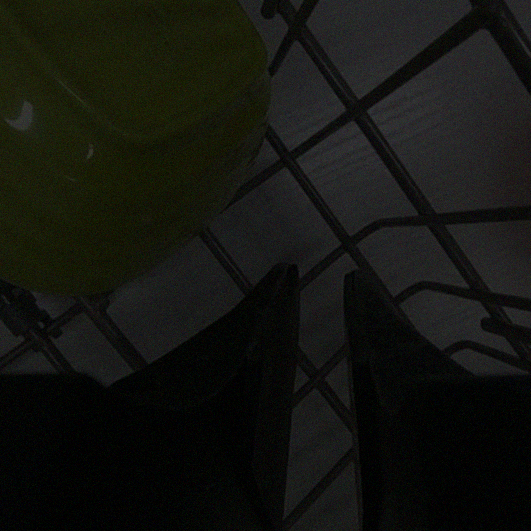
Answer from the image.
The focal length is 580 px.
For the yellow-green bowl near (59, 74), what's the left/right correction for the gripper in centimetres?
Approximately 5.2 centimetres to the left.
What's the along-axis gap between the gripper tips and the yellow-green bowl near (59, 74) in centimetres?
I'd say 1.4 centimetres.
